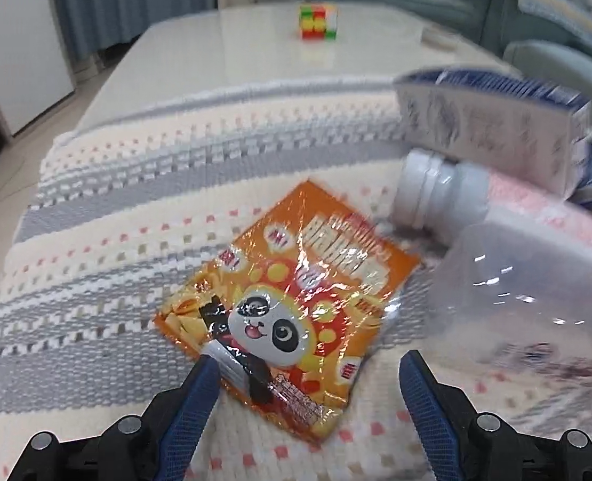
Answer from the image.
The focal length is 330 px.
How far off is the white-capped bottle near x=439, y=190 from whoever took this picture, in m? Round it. 0.14 m
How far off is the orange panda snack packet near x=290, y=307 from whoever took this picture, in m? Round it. 0.13 m
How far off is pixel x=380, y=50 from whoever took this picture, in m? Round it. 0.41 m
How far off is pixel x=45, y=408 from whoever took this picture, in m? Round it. 0.11 m
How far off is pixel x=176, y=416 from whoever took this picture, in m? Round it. 0.08 m
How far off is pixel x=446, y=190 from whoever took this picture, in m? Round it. 0.14 m
